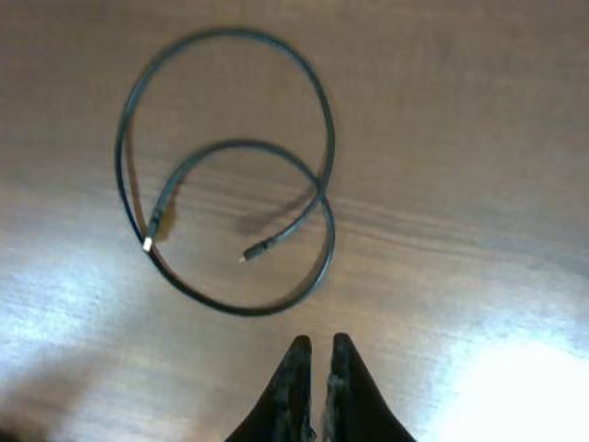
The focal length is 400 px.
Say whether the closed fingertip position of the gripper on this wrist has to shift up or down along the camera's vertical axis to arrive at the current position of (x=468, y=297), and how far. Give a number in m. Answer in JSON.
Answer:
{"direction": "down", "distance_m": 0.030}

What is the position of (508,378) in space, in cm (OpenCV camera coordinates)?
(18.4, 13.5, 32.9)

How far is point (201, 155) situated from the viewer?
360mm

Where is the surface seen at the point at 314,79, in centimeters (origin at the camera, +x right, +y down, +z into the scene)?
(1.7, -11.5, 32.2)

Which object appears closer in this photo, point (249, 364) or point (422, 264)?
point (422, 264)

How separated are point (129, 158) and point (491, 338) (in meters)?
0.360

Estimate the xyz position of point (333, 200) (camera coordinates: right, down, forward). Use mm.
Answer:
(34, -17, 338)

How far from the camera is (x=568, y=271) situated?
0.988 ft

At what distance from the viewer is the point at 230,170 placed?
0.356 metres

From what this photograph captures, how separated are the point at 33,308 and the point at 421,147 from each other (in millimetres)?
432

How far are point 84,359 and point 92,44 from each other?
1.046 feet

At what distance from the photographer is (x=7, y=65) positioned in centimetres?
39.3

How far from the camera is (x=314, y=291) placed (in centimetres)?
35.8

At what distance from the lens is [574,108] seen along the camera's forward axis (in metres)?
0.280

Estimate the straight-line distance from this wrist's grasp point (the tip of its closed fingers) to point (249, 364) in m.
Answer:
0.316

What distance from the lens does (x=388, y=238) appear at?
332 mm

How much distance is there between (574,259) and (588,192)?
0.176ft

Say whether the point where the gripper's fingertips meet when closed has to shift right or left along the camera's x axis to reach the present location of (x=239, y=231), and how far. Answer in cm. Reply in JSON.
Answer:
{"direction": "left", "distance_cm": 5.4}

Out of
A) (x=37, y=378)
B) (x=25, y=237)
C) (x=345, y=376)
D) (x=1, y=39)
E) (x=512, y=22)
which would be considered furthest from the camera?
(x=37, y=378)

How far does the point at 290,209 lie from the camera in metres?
0.349

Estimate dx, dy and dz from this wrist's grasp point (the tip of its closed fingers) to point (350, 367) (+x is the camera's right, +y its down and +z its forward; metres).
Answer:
(0.005, -0.006, -0.018)

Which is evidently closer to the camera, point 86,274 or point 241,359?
point 241,359

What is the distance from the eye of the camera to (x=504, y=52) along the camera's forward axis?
0.285 metres

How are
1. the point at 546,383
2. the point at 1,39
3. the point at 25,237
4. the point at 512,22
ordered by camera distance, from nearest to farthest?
the point at 512,22, the point at 546,383, the point at 1,39, the point at 25,237

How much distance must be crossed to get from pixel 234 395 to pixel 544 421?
11.16 inches

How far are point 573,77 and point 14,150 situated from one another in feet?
1.646

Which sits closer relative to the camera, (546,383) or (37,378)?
(546,383)
